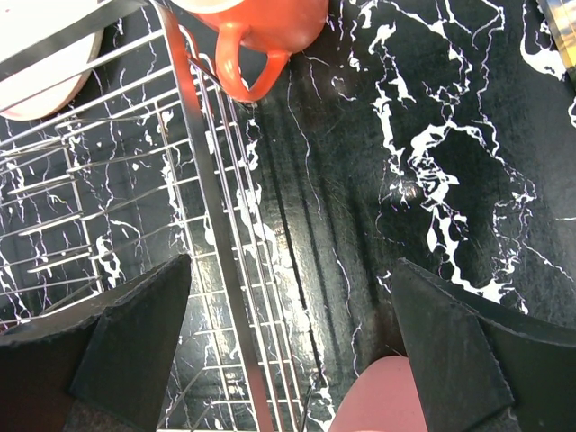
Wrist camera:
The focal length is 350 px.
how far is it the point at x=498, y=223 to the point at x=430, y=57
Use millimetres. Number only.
118

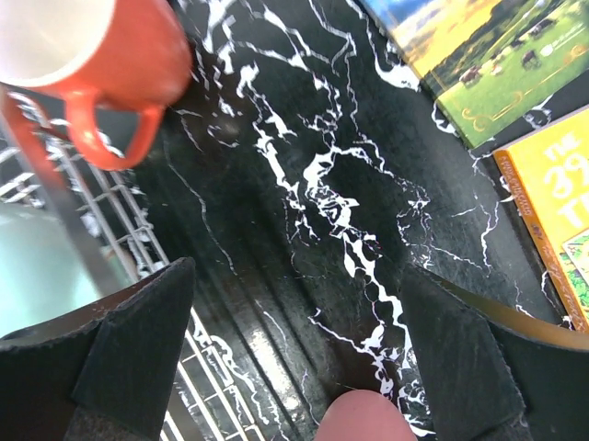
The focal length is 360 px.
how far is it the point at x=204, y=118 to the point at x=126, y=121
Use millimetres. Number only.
59

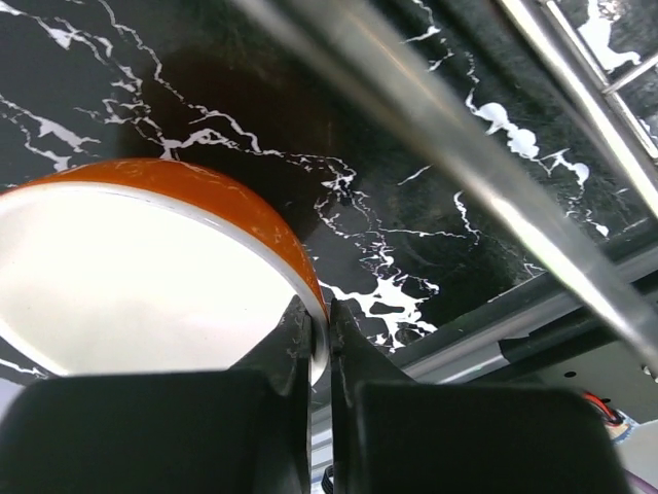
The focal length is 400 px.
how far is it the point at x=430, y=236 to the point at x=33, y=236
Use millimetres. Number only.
148

